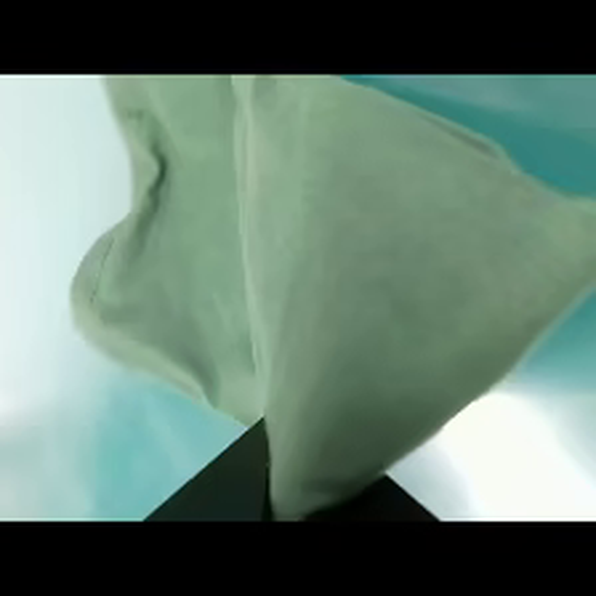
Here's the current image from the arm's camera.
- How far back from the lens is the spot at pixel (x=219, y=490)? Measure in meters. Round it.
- 0.14 meters or so.
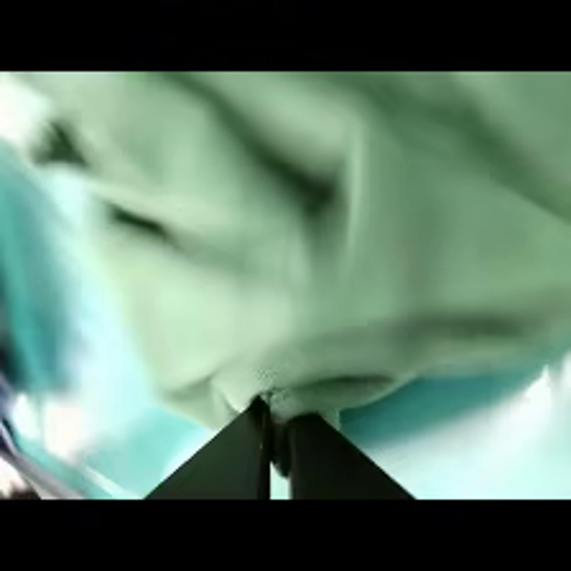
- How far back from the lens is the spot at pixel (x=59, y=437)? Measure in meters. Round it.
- 0.55 meters or so.
